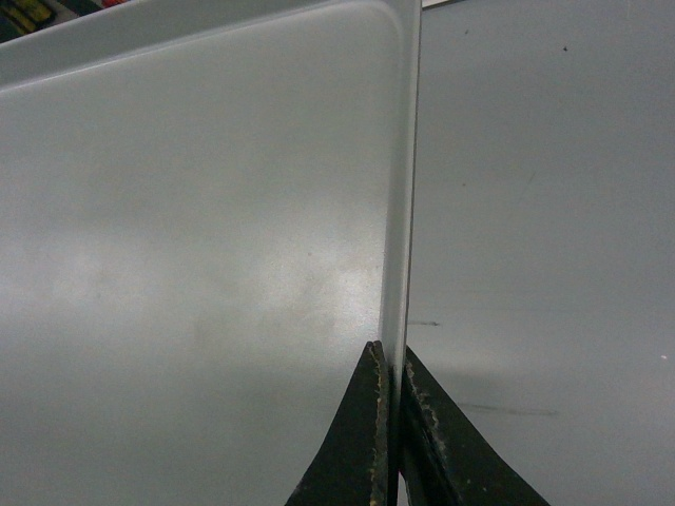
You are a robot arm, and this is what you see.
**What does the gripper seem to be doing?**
It seems to be gripping the rim of a pale grey tray, perhaps to move it.

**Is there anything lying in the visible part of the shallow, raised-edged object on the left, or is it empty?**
It looks empty

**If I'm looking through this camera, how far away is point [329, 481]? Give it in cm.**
6.1 centimeters or so.

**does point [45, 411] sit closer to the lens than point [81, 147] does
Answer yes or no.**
yes

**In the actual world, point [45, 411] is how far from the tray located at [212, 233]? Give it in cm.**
Roughly 7.9 centimeters in a straight line.

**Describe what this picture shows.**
Two dark gripper fingers straddle the edge of a shallow pale grey tray on a light grey surface with a few scuffs and specks.

